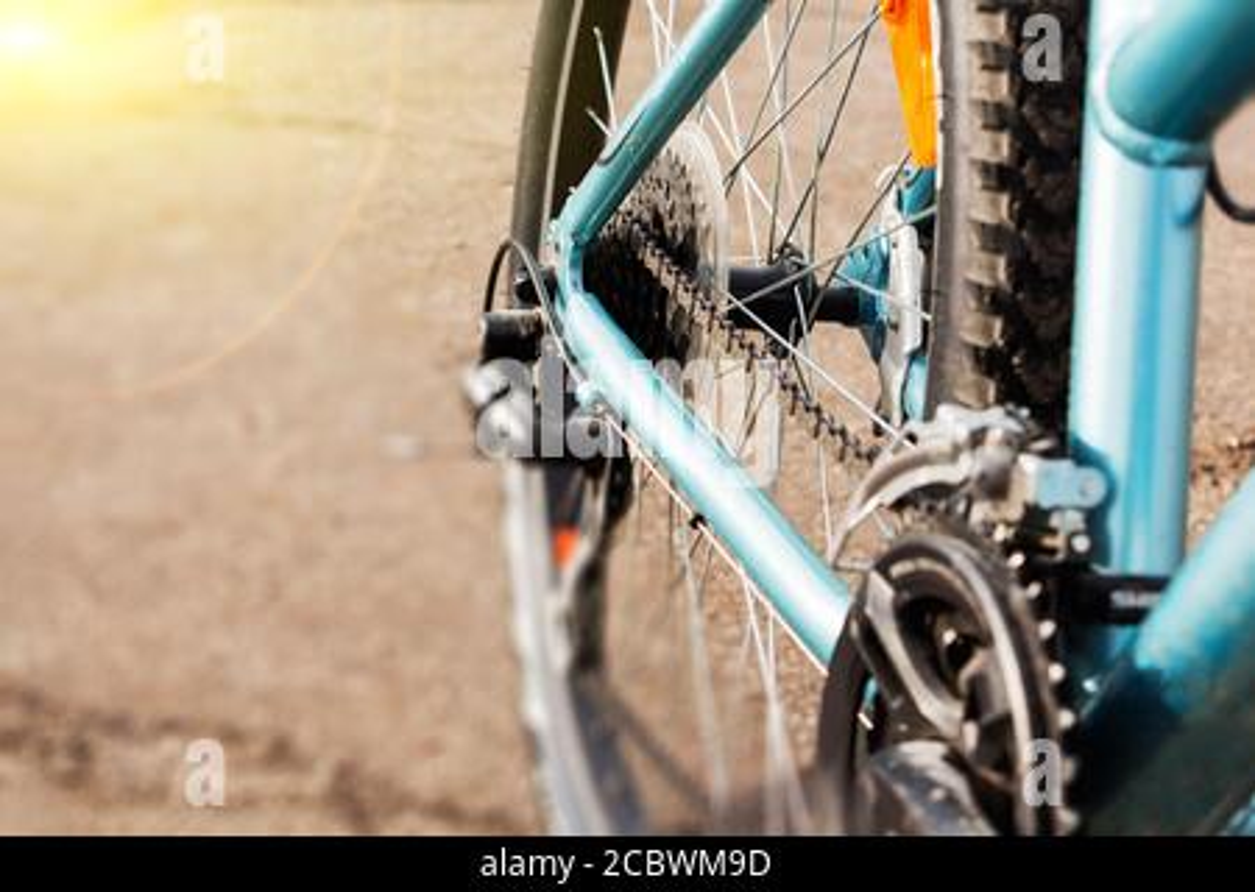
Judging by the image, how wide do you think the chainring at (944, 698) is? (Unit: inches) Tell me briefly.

In reality, the chainring at (944, 698) is 6.1 in wide.

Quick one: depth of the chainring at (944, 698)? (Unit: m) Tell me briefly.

The chainring at (944, 698) appears at a camera distance of 1.420 m.

